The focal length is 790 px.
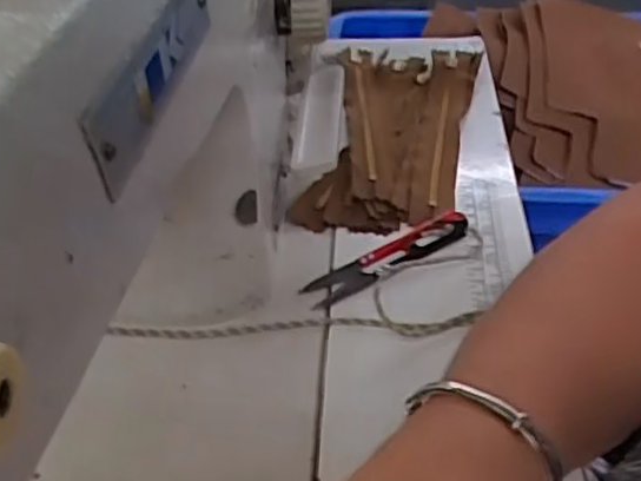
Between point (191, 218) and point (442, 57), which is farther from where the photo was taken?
point (442, 57)

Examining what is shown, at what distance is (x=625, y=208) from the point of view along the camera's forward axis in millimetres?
352

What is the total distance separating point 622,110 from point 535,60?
0.297 feet

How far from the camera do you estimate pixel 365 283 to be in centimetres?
42.2

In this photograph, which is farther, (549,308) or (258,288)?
(258,288)

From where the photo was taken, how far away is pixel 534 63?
2.242 feet

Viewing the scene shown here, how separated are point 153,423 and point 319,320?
97 mm

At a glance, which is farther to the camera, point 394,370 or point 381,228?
point 381,228

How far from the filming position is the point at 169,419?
0.362 meters

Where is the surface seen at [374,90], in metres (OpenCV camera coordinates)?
(0.039, -0.109, 0.579)

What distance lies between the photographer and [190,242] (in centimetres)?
36.9

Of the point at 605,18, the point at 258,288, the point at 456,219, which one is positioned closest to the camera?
the point at 258,288

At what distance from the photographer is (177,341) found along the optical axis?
396 mm

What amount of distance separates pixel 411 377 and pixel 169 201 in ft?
0.464

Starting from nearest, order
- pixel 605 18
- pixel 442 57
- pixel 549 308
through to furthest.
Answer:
pixel 549 308 → pixel 442 57 → pixel 605 18

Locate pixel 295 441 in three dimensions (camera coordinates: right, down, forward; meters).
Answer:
(-0.011, 0.088, 0.349)

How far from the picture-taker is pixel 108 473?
1.106 ft

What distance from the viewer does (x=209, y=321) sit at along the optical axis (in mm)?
398

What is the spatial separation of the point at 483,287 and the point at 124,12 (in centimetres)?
27.0

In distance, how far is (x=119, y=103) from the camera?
19.8cm

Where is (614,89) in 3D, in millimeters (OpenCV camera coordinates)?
(261, -134, 717)

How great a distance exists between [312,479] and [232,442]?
0.133 ft

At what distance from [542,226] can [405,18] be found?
319 millimetres
